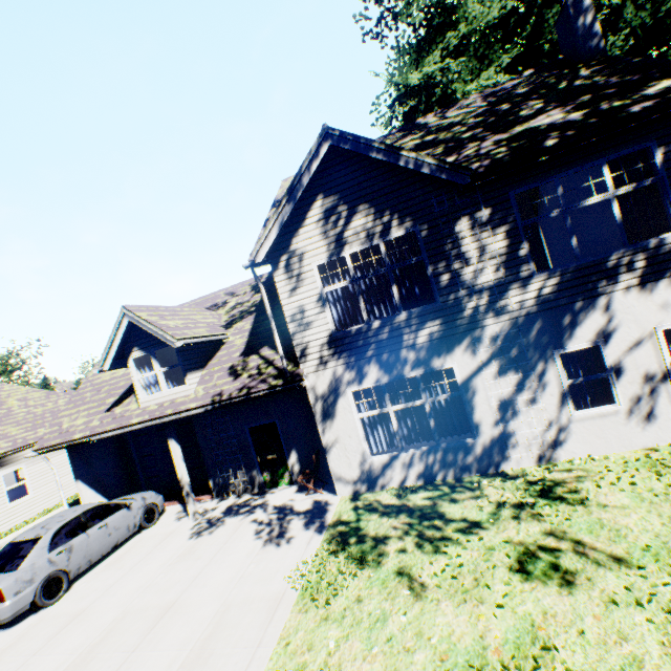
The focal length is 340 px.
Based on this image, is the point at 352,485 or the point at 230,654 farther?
the point at 352,485

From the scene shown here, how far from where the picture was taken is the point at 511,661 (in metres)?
3.98

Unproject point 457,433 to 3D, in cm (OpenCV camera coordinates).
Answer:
(315, 253, 866)

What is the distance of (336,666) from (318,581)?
168 cm

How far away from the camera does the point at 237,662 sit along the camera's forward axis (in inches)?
198

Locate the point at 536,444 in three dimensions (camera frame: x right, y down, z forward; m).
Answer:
(4.77, 2.58, 7.97)

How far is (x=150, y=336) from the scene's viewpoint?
424 inches

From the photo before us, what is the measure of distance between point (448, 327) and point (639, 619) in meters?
5.64

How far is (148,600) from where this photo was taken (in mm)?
7156

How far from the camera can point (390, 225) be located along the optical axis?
847 centimetres

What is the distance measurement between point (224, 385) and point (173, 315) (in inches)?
133

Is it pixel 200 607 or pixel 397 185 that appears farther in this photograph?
pixel 397 185

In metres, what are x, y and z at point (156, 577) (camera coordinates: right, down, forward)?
(-4.23, 5.72, 7.95)

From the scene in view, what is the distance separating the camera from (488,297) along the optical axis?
8016mm

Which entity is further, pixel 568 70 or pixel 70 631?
pixel 568 70

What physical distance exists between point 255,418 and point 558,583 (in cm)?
872

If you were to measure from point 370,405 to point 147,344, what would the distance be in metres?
7.40

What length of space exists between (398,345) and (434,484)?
3625 mm

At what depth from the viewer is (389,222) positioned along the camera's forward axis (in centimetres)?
847

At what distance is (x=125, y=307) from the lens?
10.2 meters

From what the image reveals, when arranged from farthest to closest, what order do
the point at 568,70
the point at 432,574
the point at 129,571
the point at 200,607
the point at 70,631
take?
the point at 568,70 → the point at 129,571 → the point at 70,631 → the point at 200,607 → the point at 432,574

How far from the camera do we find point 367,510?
8211mm

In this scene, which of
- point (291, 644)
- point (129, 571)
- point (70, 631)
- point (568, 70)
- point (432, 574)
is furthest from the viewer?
point (568, 70)
